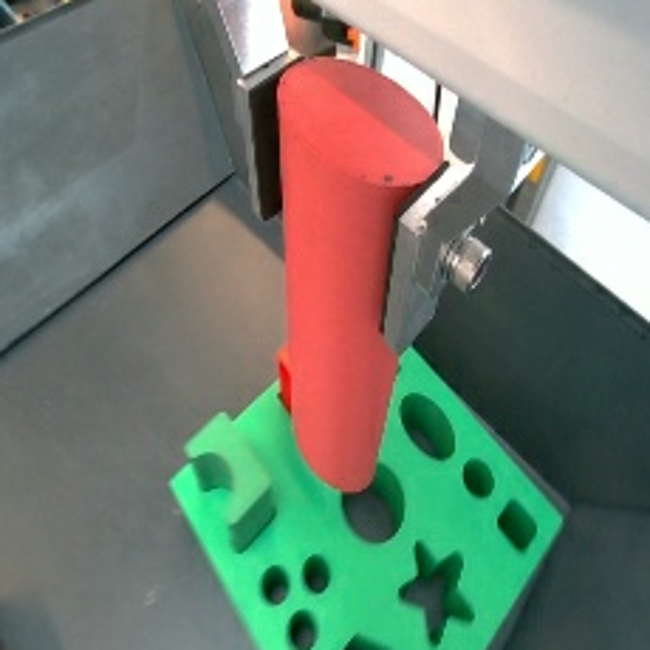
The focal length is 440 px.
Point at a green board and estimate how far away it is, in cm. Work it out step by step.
Location: (320, 577)
Endpoints: (239, 610), (511, 459)
Span in pixels = sqrt((511 - 239)^2 + (610 - 459)^2) = 311 px
Physical span ≈ 24.1 cm
Distance from the camera = focal length * physical span / span in pixels = 440 * 24.1 / 311 = 34.1 cm
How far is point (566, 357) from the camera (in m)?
0.373
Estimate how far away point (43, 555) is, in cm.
38.0
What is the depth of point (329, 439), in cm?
19.1
